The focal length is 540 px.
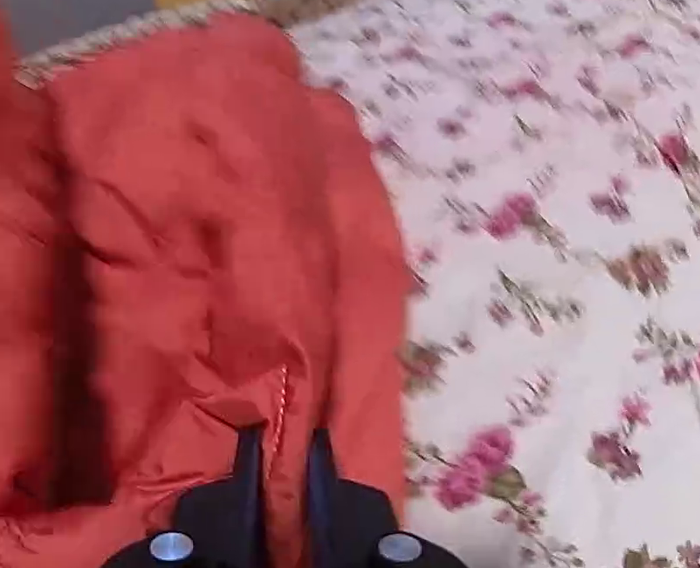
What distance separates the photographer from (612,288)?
0.198 metres

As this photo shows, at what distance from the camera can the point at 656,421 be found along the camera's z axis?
155 millimetres

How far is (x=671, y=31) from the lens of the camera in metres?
0.297

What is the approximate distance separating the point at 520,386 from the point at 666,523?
7.3 centimetres

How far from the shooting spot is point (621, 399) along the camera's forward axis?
0.166 m

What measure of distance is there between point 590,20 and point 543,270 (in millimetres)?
251

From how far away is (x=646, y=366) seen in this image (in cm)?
17.0

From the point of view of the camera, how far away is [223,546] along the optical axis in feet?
0.253

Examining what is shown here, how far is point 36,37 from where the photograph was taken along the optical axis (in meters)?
0.894

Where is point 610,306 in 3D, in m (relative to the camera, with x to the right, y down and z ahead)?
(0.102, 0.007, 0.193)

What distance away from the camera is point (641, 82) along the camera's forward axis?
274 millimetres

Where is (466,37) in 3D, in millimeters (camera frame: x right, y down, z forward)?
(94, -188, 375)

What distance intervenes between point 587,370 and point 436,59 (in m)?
0.270

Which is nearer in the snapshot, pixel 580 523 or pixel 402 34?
pixel 580 523

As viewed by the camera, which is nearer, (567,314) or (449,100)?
(567,314)

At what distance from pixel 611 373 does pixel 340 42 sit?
14.63 inches

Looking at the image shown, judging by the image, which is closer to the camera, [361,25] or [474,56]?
[474,56]

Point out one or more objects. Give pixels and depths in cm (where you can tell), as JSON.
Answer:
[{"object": "floral quilt", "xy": [670, 272], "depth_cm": 19.2}, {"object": "jacket", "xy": [120, 272]}]
